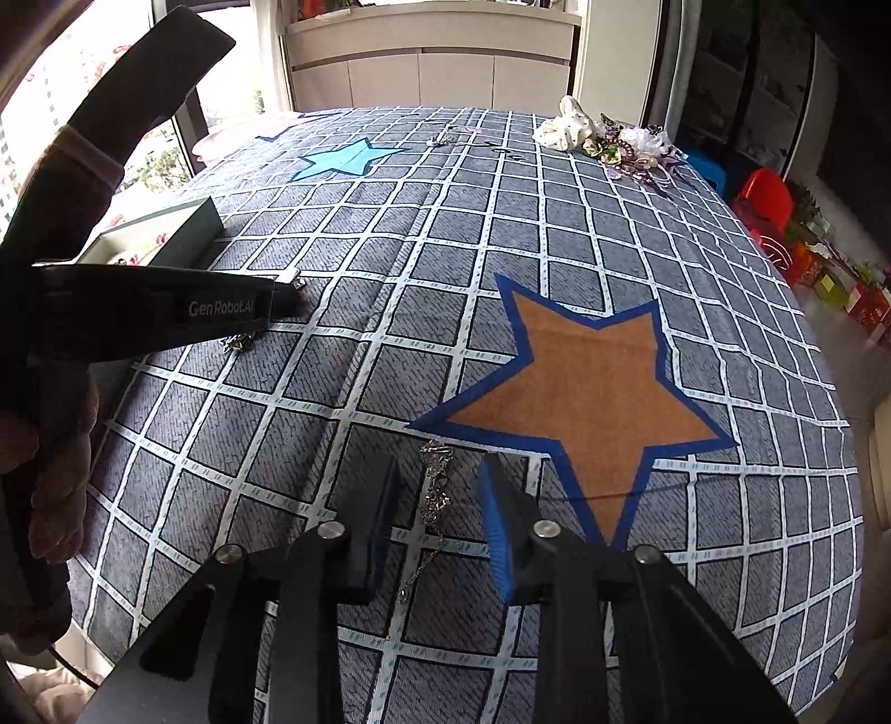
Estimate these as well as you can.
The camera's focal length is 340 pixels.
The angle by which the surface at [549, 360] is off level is 1 deg.
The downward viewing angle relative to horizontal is 54 deg.
